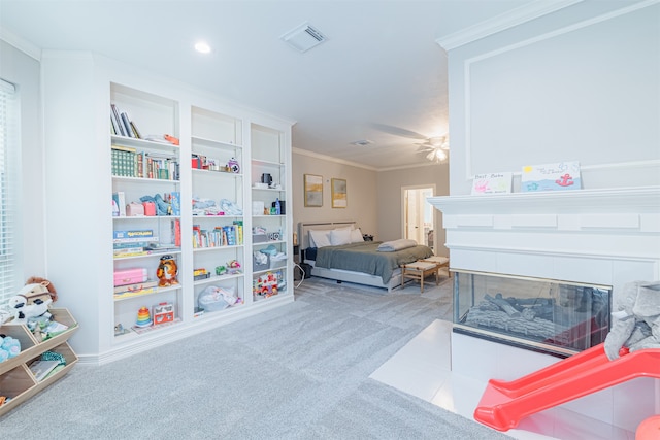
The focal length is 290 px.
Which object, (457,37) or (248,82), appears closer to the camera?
(457,37)

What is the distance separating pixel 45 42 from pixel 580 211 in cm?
396

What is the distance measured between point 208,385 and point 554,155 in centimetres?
283

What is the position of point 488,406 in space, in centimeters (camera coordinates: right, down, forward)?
(96, 114, 174)

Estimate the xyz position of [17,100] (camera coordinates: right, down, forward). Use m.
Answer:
(-2.44, -0.93, 2.23)

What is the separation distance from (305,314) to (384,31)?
119 inches

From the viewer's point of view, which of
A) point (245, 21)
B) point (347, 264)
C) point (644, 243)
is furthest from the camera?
point (347, 264)

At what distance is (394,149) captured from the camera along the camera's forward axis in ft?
18.9

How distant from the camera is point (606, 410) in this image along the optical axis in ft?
5.32

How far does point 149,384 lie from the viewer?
2.09 metres

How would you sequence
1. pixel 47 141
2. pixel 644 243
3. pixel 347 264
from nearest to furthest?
1. pixel 644 243
2. pixel 47 141
3. pixel 347 264

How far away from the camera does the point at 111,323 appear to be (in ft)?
8.14

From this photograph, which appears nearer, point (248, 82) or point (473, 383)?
point (473, 383)

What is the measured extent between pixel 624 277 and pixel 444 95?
240 cm

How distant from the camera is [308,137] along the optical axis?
494 centimetres

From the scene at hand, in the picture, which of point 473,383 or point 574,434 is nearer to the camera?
point 574,434

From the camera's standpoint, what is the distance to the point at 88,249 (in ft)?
7.88

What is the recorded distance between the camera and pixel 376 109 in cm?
364

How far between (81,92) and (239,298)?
2.55 m

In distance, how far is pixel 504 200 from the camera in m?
1.84

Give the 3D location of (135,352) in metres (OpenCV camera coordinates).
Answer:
(-1.76, 1.20, 2.58)

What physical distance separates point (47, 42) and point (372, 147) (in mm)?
4560

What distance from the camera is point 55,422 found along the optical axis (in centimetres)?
170
